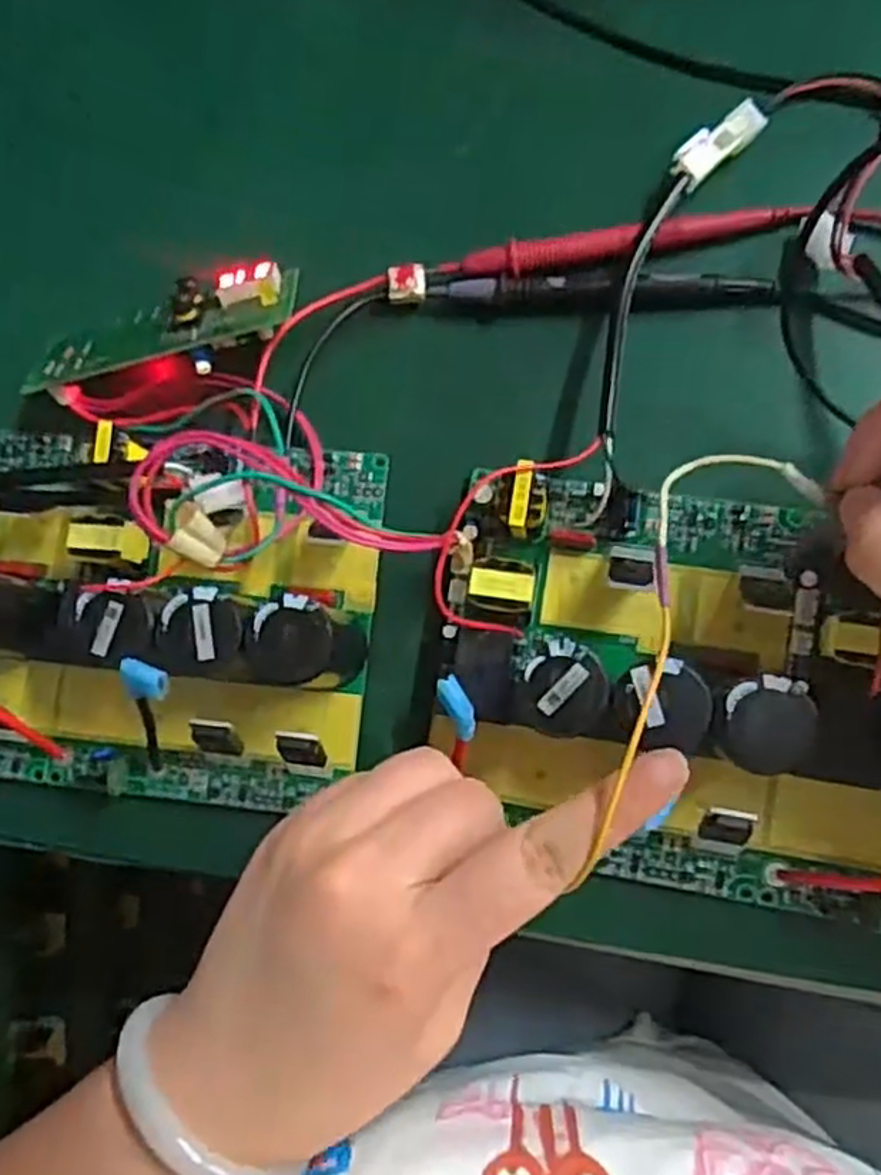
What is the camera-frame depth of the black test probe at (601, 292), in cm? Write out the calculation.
Opposite edges: (426, 296), (777, 290)
Actual size across the line of sight ≈ 13.2 cm
Size in the image = √((777 - 426)² + (296 - 290)²) = 351 px
Focal length ≈ 880 px
Distance from the camera = focal length × actual size / size in the image = 880 × 13.2 / 351 = 33.1 cm
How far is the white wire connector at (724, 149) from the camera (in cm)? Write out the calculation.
Opposite edges: (672, 173), (757, 104)
Actual size across the line of sight ≈ 4.1 cm
Size in the image = √((757 - 672)² + (173 - 104)²) = 109 px
Distance from the camera = focal length × actual size / size in the image = 880 × 4.1 / 109 = 33.1 cm
